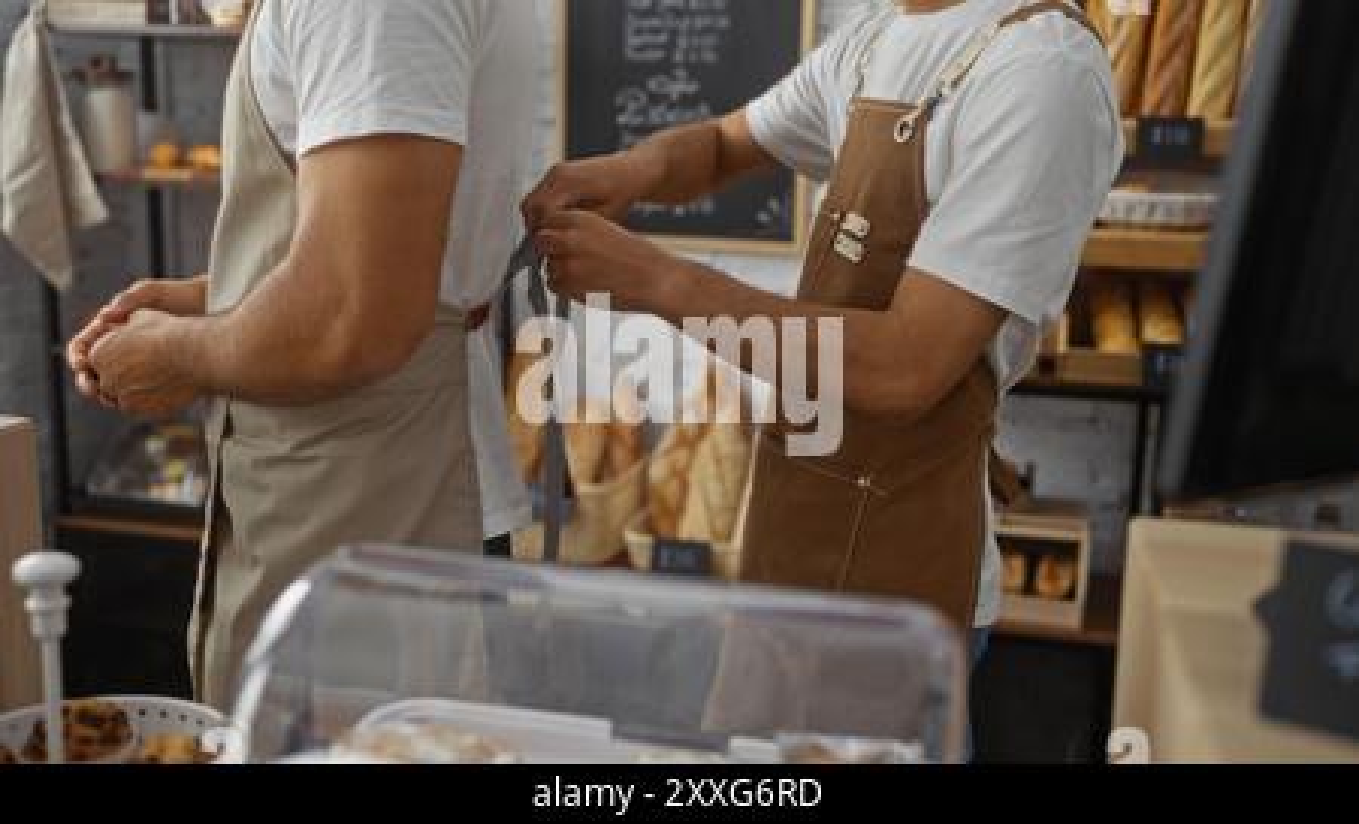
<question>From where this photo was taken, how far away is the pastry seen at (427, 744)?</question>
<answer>4.5 feet</answer>
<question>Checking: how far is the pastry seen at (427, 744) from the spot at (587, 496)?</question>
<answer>6.5 feet</answer>
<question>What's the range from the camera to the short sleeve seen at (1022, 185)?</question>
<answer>5.9 feet</answer>
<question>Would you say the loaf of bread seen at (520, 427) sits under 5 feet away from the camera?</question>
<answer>No</answer>
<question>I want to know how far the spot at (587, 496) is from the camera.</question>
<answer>11.0 feet</answer>
